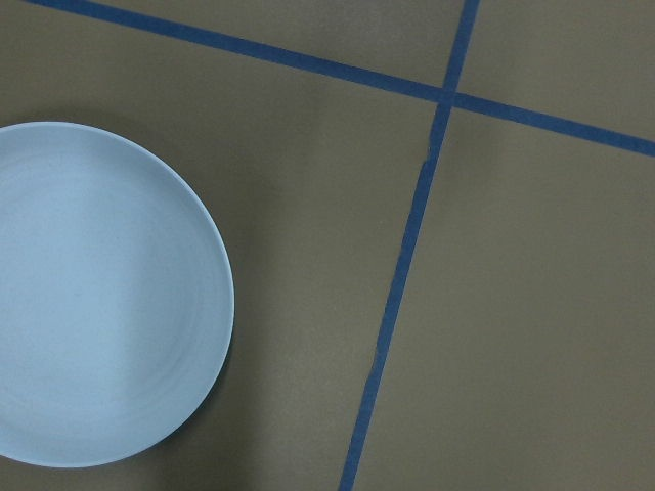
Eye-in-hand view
Q: please estimate depth for pixel [4, 208]
A: I'd say 32.1 cm.
Q: Depth estimate for pixel [409, 376], please.
A: Somewhere near 34.8 cm.
Q: how far away is pixel [621, 214] from the camera in this shot
A: About 33.9 cm from the camera.
Q: Give the depth of pixel [612, 36] relative to the camera.
A: Maybe 32.6 cm.
Q: Tell me the distance from the camera to pixel [200, 350].
A: About 32.9 cm from the camera.
Q: Looking at this photo, what's the depth of pixel [104, 170]?
A: 31.5 cm, roughly.
Q: Using depth, how far is pixel [104, 170] from pixel [30, 121]?
A: 6.5 cm
Q: At what distance from the camera does pixel [30, 121] appear?
A: About 32.2 cm from the camera.
